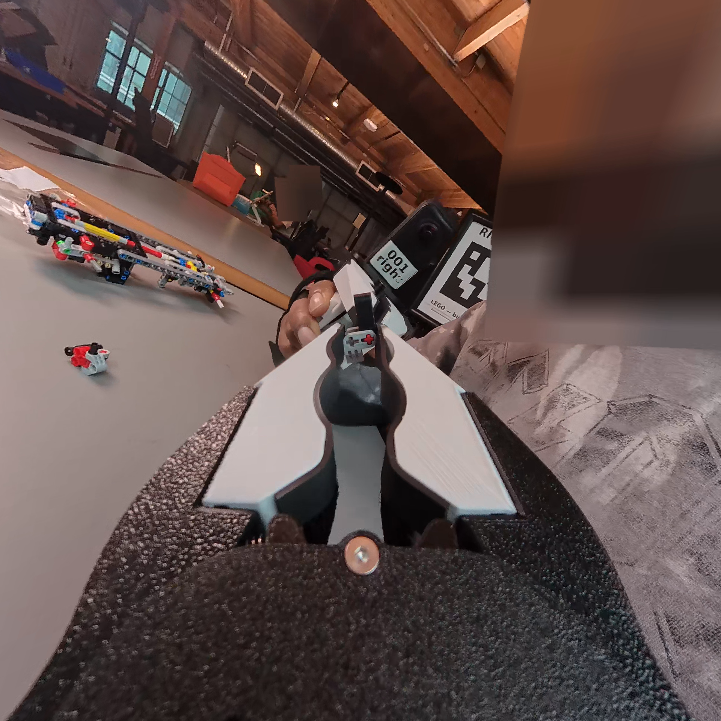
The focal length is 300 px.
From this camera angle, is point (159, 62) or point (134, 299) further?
point (159, 62)

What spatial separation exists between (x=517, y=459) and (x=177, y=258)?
19.27 inches

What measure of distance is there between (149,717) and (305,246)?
3354 mm

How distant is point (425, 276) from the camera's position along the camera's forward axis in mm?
1128

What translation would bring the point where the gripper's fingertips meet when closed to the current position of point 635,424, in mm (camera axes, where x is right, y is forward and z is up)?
(177, 42, -56)

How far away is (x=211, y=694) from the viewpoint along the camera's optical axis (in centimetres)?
3.8

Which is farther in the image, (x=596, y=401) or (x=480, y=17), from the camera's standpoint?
(x=480, y=17)

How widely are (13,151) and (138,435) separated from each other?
61.3 centimetres

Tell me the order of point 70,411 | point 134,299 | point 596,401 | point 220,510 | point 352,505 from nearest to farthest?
point 220,510 → point 70,411 → point 596,401 → point 352,505 → point 134,299

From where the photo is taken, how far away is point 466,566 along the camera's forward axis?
0.165 feet

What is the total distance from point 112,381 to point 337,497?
202 mm

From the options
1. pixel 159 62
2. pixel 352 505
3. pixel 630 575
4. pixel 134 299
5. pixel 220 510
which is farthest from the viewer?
pixel 159 62

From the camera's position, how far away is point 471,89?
3.414 meters

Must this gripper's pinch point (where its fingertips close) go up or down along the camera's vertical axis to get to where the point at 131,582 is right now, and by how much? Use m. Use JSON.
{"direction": "down", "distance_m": 0.052}

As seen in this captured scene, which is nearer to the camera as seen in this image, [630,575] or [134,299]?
[630,575]

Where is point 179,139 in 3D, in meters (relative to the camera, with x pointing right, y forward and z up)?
(-2.915, 4.877, 3.557)

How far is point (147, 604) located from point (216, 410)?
24.6 cm

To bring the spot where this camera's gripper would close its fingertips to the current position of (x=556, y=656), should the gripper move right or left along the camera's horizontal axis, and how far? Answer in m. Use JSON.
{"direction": "right", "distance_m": 0.027}

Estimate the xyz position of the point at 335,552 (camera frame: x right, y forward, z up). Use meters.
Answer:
(-0.004, 0.052, -0.033)

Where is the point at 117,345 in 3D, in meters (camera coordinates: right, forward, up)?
(-0.219, 0.273, 0.014)

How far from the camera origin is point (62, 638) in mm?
115

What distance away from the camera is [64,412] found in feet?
0.630

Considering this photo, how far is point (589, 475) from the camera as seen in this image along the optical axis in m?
0.199

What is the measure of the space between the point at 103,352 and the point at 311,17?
4.344 metres

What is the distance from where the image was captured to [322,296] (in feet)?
0.654

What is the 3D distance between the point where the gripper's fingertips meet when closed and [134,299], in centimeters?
34.3

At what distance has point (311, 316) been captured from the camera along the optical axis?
20.3 cm
